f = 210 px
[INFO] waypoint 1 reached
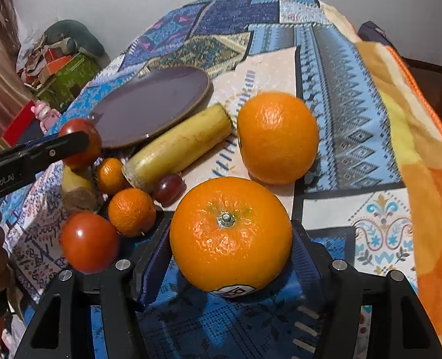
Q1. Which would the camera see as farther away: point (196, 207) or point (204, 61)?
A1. point (204, 61)

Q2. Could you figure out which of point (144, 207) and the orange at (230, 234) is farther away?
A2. point (144, 207)

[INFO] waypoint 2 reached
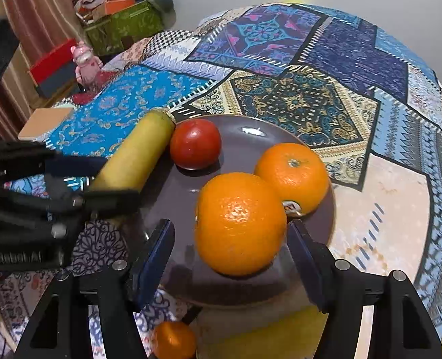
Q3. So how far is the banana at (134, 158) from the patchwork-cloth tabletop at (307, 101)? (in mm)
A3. 228

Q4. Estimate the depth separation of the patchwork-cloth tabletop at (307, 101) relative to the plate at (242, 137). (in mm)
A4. 35

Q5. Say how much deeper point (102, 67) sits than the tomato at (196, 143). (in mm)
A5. 576

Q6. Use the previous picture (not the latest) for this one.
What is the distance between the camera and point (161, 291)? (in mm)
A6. 121

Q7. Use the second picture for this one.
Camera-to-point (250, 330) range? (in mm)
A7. 126

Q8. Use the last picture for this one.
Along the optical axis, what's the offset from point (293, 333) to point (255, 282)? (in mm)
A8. 31

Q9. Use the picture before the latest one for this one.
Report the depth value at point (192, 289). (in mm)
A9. 119

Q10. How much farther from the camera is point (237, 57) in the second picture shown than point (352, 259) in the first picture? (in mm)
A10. 225

